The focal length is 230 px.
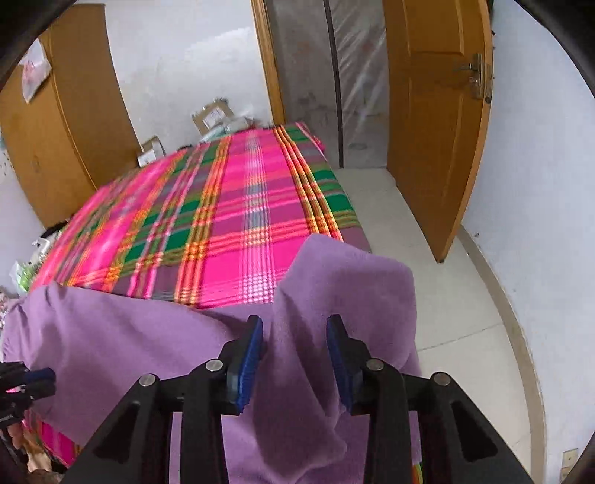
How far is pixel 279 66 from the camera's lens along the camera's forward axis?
43.80 inches

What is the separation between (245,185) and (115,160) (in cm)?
129.1

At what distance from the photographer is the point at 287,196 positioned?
293mm

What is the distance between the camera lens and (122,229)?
319 mm

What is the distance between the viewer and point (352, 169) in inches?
68.65

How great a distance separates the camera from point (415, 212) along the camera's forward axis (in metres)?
1.242

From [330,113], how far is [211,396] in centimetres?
178.1

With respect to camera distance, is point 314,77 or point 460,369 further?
point 314,77

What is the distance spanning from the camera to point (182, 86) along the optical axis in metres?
0.952

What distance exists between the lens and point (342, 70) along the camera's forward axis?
1149 mm

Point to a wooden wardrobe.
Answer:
[63,112]

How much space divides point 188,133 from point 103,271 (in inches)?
52.79

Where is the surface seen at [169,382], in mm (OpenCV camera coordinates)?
(-47, 45, 67)

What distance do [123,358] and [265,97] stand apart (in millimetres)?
1410

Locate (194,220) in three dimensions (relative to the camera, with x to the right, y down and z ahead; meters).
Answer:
(-0.138, -0.056, 0.288)

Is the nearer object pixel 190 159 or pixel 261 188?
pixel 261 188

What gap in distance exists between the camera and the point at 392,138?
142.9cm

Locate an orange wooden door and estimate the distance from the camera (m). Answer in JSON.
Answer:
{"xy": [428, 112], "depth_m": 0.820}

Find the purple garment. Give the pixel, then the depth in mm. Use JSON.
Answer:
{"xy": [130, 335], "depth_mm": 157}

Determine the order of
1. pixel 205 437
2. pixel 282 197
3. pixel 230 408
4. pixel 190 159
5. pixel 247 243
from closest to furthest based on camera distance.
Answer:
pixel 205 437
pixel 230 408
pixel 247 243
pixel 282 197
pixel 190 159
